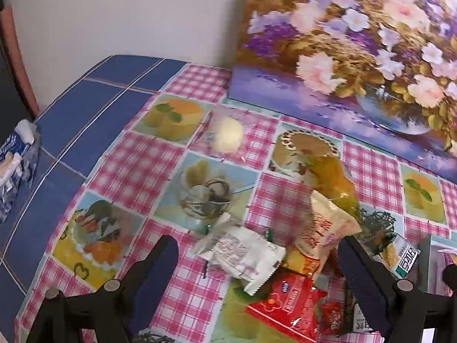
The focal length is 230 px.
Q1. With the gripper opened to 9 cm, will the pale round sweet at (229, 132) fit between the fingers?
A1. Yes

Q2. distance camera the flower painting at (360, 39)
Measure in cm.
A2. 30.3 cm, roughly.

